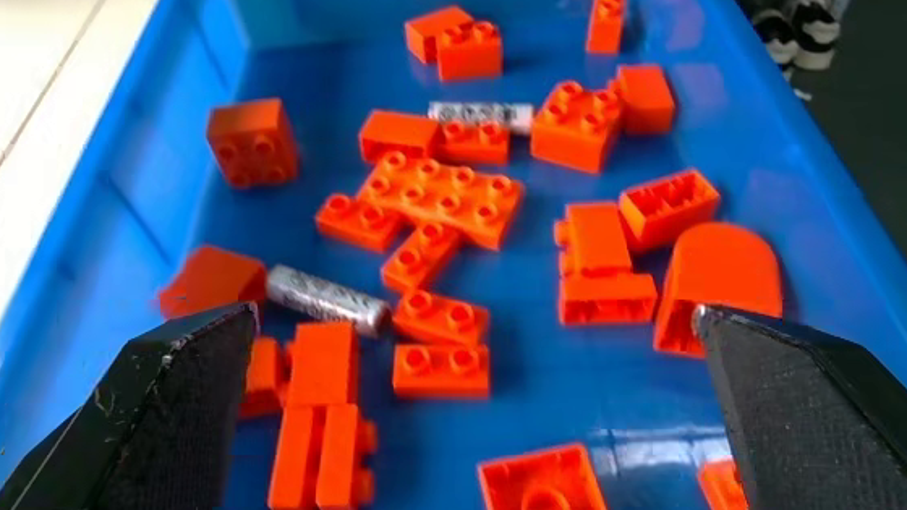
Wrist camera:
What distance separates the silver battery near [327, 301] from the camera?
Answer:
22cm.
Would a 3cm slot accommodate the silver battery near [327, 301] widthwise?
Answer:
Yes.
